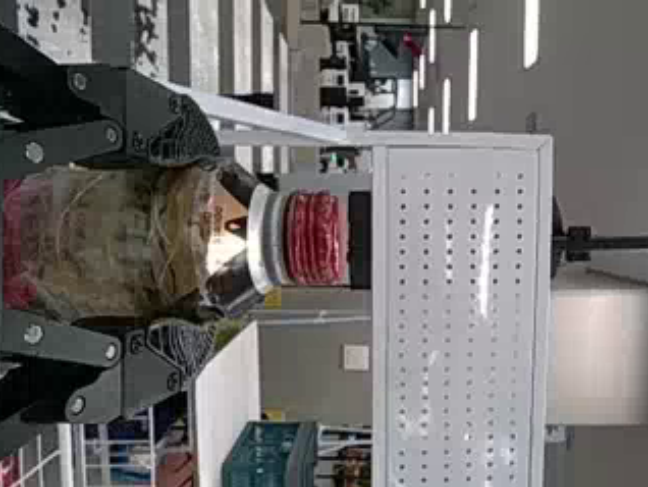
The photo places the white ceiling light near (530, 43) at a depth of 158 inches.
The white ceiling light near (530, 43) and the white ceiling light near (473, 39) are 94 inches apart.
